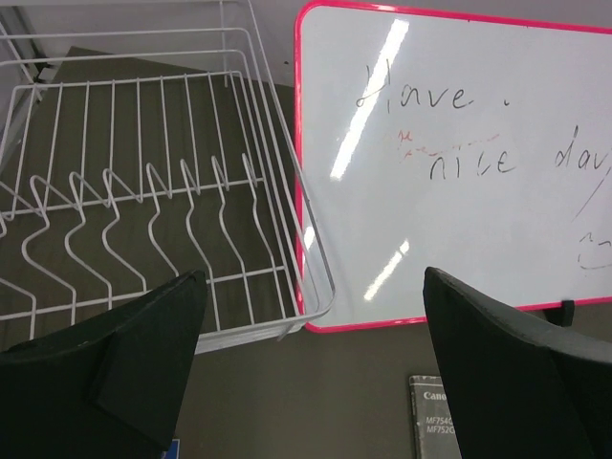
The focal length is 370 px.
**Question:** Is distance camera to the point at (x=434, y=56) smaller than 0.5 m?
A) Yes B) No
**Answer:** A)

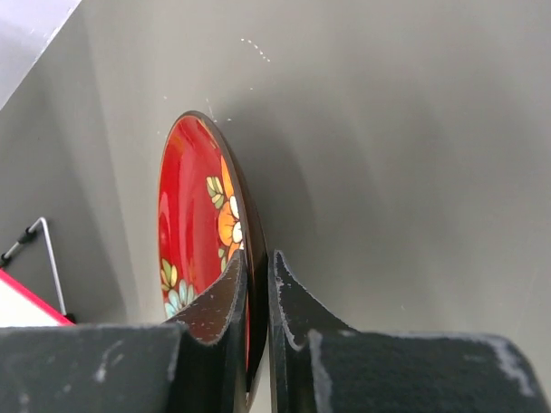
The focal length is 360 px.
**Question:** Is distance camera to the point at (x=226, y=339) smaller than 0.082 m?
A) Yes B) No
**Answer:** A)

